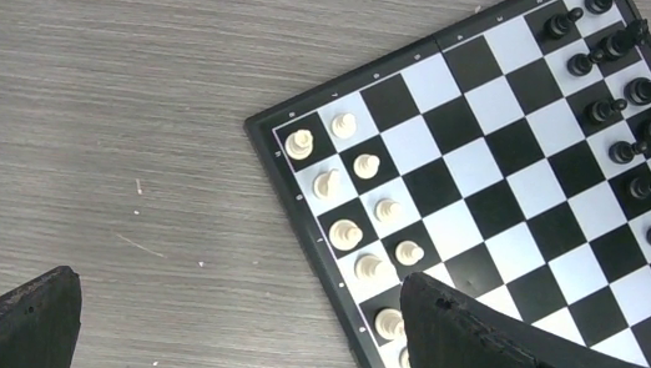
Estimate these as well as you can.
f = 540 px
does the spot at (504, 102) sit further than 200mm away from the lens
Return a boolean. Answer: True
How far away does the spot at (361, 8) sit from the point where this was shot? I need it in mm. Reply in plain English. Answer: 397mm.
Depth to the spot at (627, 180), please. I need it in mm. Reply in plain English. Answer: I'd estimate 397mm.
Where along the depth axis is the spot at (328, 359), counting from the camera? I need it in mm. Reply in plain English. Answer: Roughly 362mm.
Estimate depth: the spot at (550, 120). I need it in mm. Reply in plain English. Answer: Close to 393mm.
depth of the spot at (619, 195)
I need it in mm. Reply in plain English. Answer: Estimated at 395mm.
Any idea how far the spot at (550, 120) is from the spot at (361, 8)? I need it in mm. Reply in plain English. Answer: I get 151mm.
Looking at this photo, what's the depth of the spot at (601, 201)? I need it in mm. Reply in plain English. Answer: The camera is 392mm from the spot at (601, 201).
